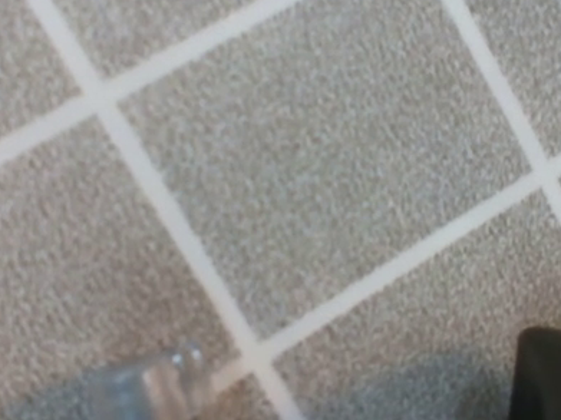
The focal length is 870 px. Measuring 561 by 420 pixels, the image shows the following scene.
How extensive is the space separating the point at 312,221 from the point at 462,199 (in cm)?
2.1

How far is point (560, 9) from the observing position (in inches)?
4.75

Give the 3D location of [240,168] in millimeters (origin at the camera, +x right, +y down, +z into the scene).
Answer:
(-5, -5, 112)

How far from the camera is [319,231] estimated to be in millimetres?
114

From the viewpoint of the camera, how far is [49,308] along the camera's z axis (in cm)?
10.8

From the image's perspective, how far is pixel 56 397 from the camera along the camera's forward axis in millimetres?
108

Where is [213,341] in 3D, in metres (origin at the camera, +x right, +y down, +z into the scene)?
(-0.009, 0.017, 0.112)

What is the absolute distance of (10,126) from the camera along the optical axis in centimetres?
10.7

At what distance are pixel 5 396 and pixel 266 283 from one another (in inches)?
1.36

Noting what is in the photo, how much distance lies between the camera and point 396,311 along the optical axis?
11.7 centimetres

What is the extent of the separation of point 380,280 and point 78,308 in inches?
1.55

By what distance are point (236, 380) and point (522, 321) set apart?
0.04 metres

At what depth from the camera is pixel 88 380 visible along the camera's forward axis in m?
0.11

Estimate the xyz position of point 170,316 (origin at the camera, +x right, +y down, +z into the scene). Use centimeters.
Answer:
(-1.4, 1.3, 11.1)

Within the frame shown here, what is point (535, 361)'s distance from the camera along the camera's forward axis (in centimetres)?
10.2

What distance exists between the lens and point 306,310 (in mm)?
114

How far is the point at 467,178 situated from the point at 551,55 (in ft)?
0.07

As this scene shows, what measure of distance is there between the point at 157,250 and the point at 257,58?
28 millimetres
